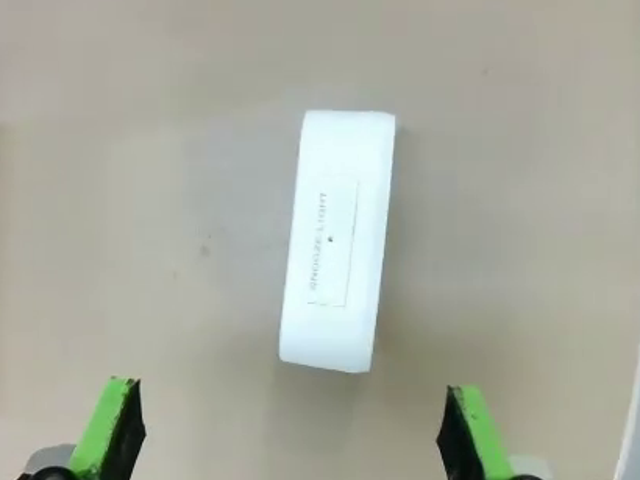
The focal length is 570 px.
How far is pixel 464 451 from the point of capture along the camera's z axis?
118 millimetres

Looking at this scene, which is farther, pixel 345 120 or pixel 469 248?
pixel 469 248

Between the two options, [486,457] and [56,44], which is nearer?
[486,457]

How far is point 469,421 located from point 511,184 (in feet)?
0.831

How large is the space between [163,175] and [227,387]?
0.144 meters

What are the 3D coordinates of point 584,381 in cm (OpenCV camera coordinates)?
(17.8, 9.4, 34.4)

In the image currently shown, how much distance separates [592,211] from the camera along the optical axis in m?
0.342

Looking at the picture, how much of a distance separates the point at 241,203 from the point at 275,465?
6.84 inches

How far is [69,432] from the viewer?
36.1 cm

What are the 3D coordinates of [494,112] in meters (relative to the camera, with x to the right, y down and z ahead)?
(0.112, -0.080, 0.345)

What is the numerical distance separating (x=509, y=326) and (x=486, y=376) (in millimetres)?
35

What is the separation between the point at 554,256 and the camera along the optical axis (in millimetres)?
344

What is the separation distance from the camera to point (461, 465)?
0.117 metres

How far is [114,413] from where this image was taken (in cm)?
11.7

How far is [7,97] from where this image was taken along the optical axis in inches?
14.32

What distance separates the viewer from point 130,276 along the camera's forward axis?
0.357 metres

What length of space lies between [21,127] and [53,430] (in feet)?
0.733

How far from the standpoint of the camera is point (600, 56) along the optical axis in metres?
0.340

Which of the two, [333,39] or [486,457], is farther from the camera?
[333,39]

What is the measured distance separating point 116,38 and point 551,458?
418 mm

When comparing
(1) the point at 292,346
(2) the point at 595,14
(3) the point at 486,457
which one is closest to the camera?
(3) the point at 486,457

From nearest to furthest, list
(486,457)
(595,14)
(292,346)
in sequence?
(486,457)
(292,346)
(595,14)

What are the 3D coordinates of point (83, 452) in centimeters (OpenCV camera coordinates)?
(-4.7, 4.4, 10.3)
